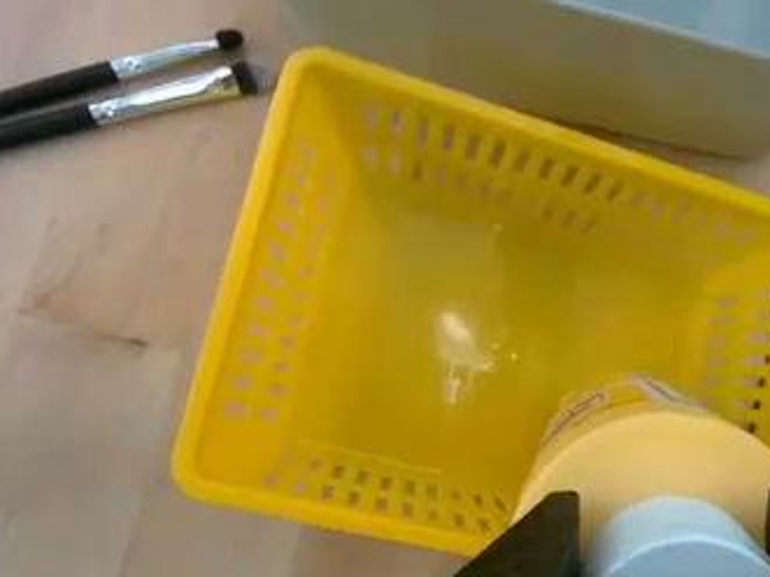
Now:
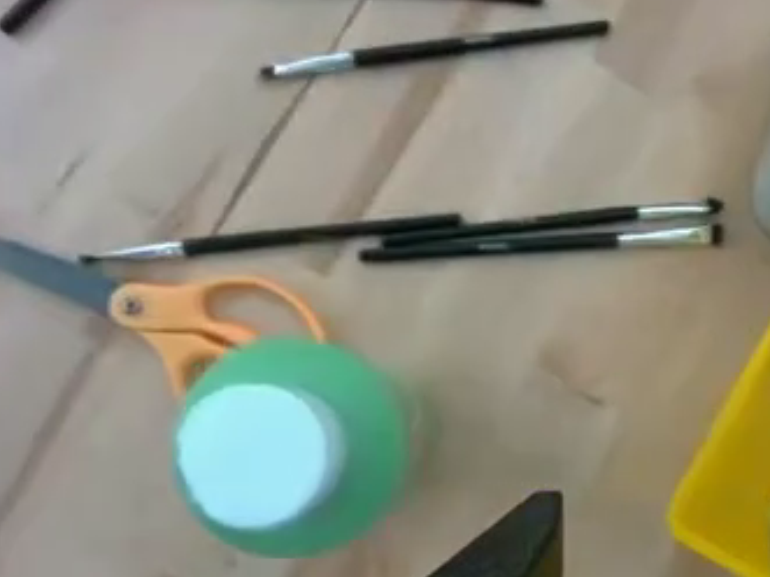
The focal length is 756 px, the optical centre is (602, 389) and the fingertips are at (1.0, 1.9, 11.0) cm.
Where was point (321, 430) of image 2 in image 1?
out of view
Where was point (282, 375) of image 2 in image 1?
out of view
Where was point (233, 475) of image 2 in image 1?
out of view
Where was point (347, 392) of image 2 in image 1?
out of view
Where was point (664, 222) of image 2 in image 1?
[156, 76]
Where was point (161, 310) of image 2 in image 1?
out of view
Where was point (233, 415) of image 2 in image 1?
out of view
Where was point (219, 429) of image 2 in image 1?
out of view
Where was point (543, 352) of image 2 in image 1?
[28, 293]
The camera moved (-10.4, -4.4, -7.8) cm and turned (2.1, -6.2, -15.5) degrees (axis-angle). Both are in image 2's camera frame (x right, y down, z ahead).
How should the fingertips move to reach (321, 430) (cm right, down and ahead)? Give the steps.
Same point in image 1: out of view, so can't triangulate
Depth by eye ≈ 14.0 cm
Right of the camera = (x − centre x) × depth ÷ focal length = (321 − 602) × 14.0 ÷ 756 = -5.2 cm
Down from the camera = (y − centre y) × depth ÷ focal length = (430 − 389) × 14.0 ÷ 756 = 0.8 cm
From the fingertips = (right, down, depth) − fingertips = (-5.2, 0.8, 14.0) − (1.0, 1.9, 11.0) = (-6.2, -1.1, 3.0) cm
If I closed now, would that point be between the fingertips? no
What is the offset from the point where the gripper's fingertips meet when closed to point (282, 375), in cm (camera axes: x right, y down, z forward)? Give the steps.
Same point in image 1: out of view, so can't triangulate
Depth by eye ≈ 15.9 cm
Right of the camera = (x − centre x) × depth ÷ focal length = (282 − 602) × 15.9 ÷ 756 = -6.7 cm
Down from the camera = (y − centre y) × depth ÷ focal length = (375 − 389) × 15.9 ÷ 756 = -0.3 cm
From the fingertips = (right, down, depth) − fingertips = (-6.7, -0.3, 15.9) − (1.0, 1.9, 11.0) = (-7.7, -2.2, 4.9) cm
If I closed now, would that point be between the fingertips? no
